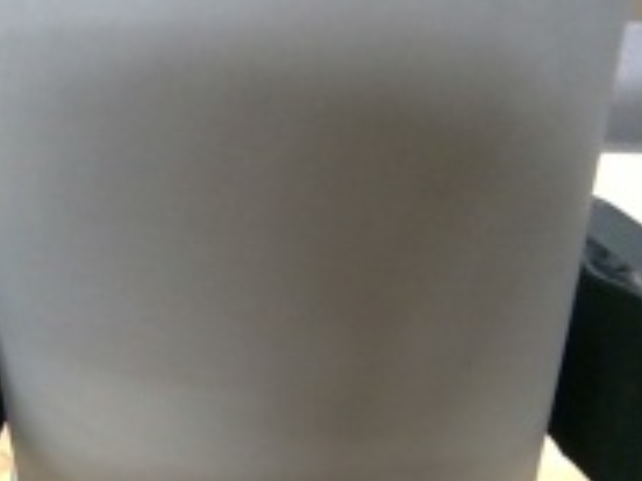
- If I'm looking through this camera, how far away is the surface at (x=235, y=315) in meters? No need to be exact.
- 0.06 m
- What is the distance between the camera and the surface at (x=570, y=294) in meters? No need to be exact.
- 0.07 m
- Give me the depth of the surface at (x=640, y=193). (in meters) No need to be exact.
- 0.43 m
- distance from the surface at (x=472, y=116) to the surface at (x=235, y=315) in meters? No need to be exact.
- 0.02 m
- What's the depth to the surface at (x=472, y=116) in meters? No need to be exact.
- 0.05 m
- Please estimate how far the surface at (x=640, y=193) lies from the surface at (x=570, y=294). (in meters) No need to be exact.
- 0.38 m
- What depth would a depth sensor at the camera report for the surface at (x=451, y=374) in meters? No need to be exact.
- 0.06 m
